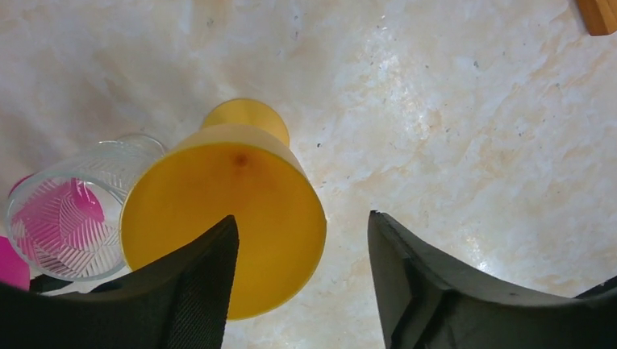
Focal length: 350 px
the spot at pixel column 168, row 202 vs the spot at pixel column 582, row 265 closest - The spot at pixel column 168, row 202
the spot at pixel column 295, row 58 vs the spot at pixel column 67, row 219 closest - The spot at pixel column 67, row 219
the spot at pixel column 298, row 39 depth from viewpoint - 0.276 m
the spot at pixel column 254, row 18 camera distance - 0.268 m
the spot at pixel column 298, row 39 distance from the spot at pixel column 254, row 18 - 0.037 m
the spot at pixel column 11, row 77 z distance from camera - 0.261 m
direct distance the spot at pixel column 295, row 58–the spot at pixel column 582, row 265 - 0.386 m
